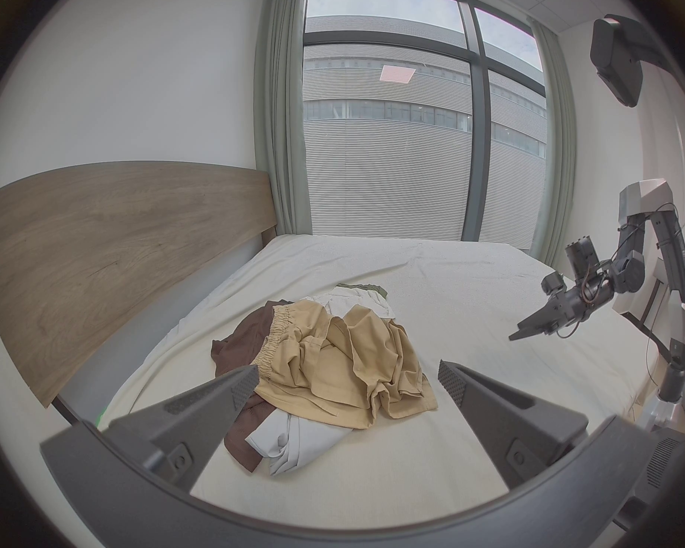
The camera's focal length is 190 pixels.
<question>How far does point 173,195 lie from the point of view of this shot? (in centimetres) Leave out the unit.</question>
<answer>47.4</answer>
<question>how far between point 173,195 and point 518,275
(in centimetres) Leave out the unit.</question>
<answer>154.7</answer>
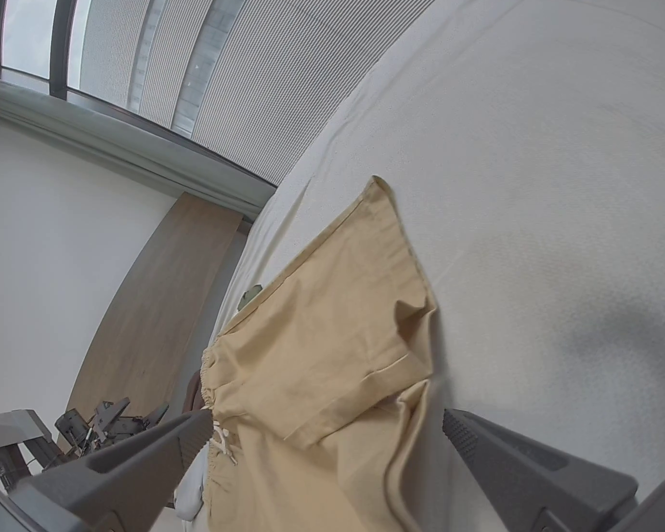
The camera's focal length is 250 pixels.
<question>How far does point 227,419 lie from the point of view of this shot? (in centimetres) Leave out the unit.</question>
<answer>28.8</answer>
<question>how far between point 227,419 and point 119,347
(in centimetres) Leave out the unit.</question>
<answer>87.2</answer>
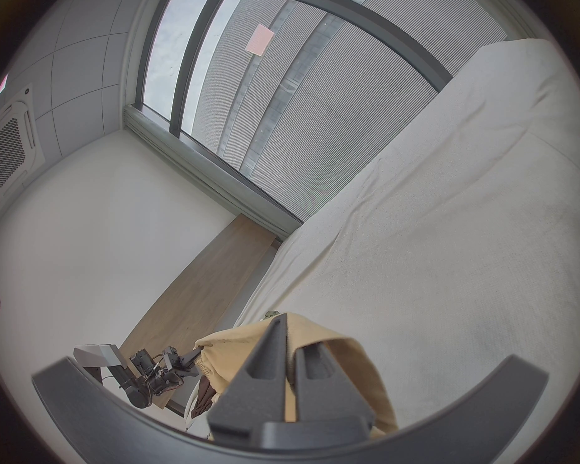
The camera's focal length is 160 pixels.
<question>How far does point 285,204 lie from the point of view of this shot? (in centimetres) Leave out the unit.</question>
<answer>136.8</answer>
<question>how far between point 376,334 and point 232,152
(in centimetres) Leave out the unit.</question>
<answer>149.2</answer>
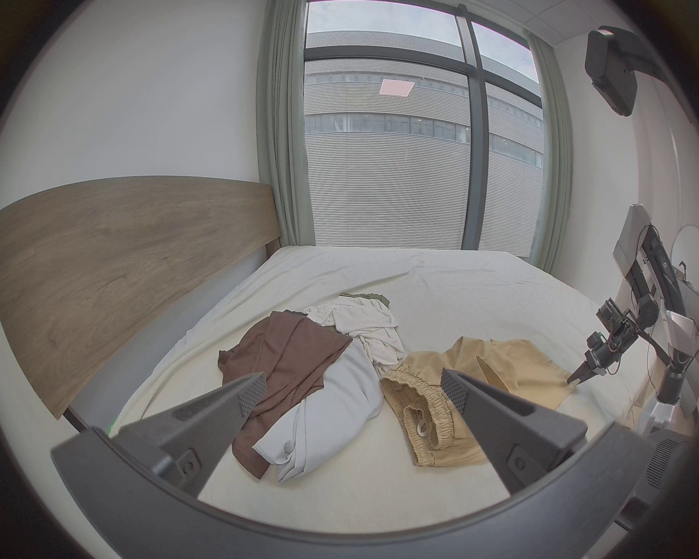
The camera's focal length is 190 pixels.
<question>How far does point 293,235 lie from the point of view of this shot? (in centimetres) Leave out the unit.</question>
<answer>136.9</answer>
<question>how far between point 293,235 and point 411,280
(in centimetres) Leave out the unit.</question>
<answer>94.1</answer>
